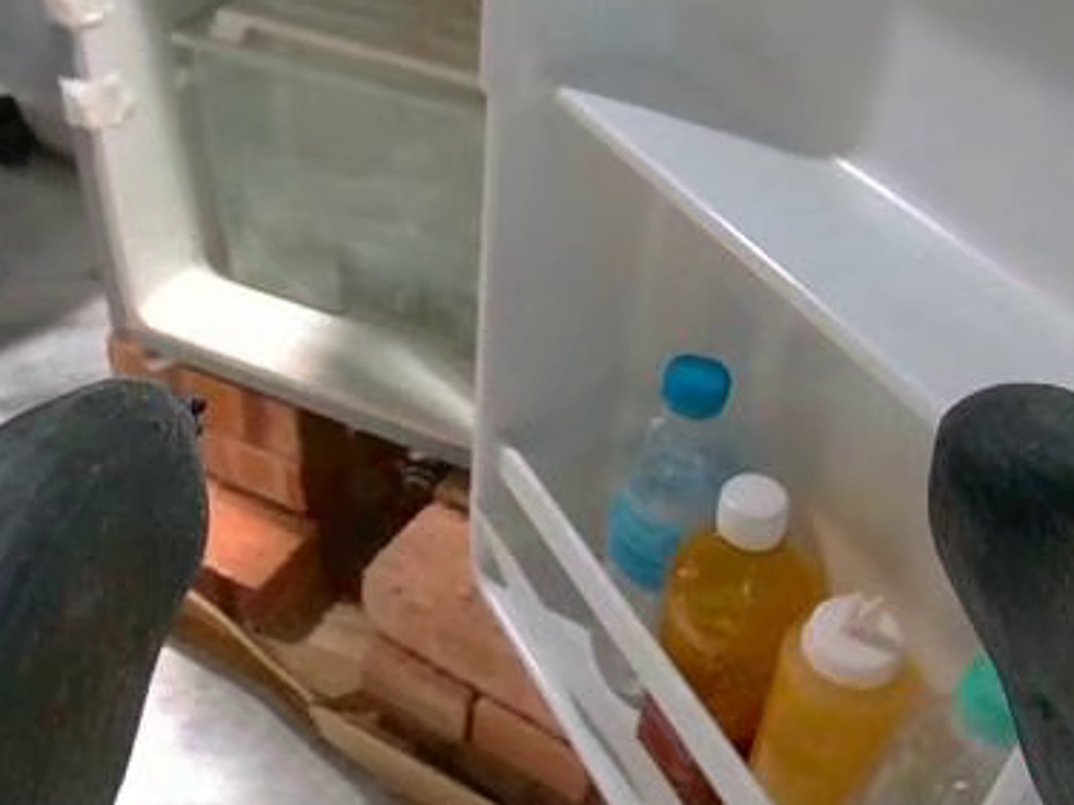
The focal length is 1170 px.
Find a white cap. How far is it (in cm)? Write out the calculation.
Location: (757, 508)
Edge pixels: (753, 474), (753, 551)
Size in the image = 551 − 474 = 77 px
Physical size ≈ 3.3 cm
Depth = focal length × physical size / size in the image = 1170 × 3.3 / 77 = 50.1 cm
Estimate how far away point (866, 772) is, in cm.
46.6
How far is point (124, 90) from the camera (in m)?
0.86
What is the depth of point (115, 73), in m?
0.84
